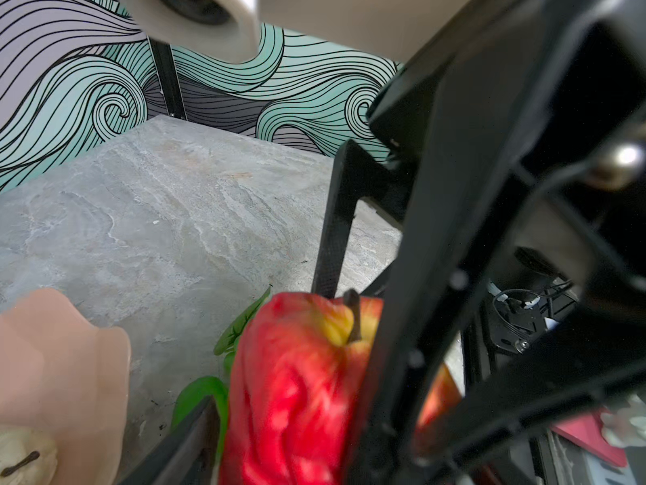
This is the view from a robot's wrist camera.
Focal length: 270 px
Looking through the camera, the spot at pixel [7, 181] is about 451 millimeters away.
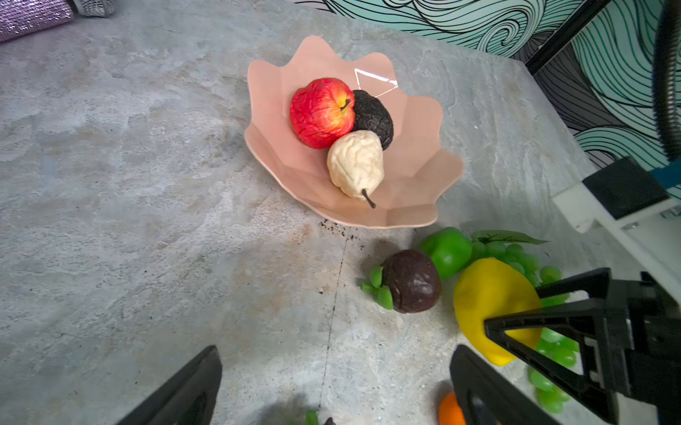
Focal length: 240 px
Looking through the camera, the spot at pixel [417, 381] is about 233 millimeters away.
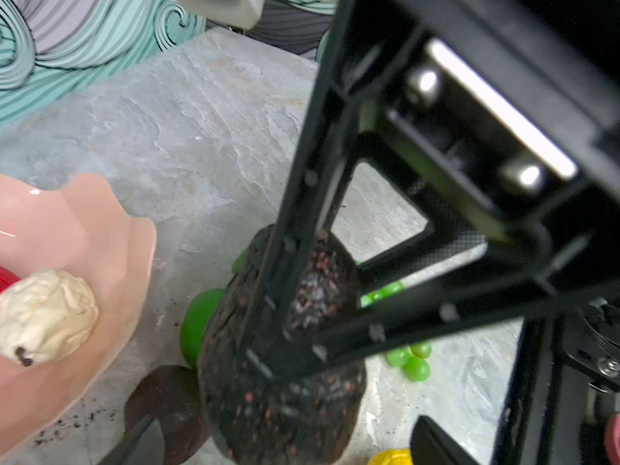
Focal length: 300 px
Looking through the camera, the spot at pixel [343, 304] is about 79 millimeters away.
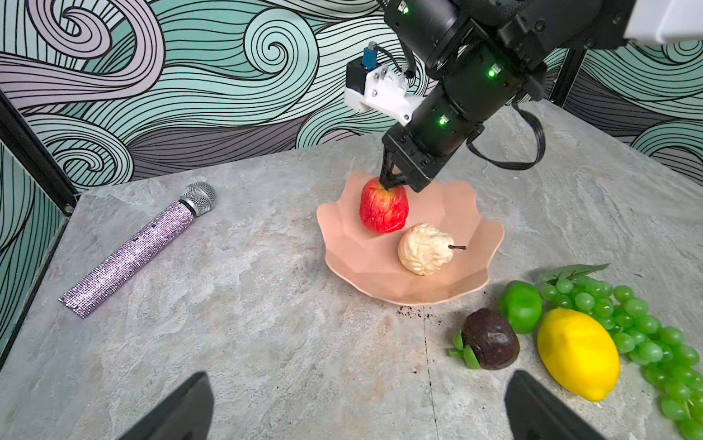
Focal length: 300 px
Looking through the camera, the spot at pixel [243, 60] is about 571 millimeters away.
